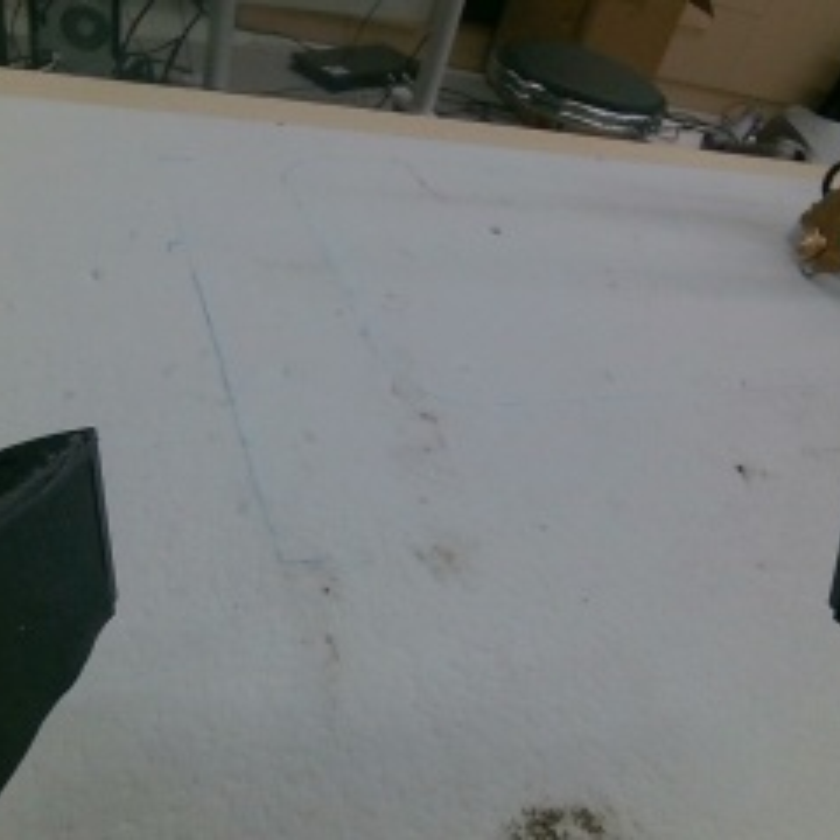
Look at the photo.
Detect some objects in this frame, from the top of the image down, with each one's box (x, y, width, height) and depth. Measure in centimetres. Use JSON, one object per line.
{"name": "black round stool", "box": [486, 42, 179, 98], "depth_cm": 121.6}
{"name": "black electronic device", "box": [290, 46, 126, 48], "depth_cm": 209.4}

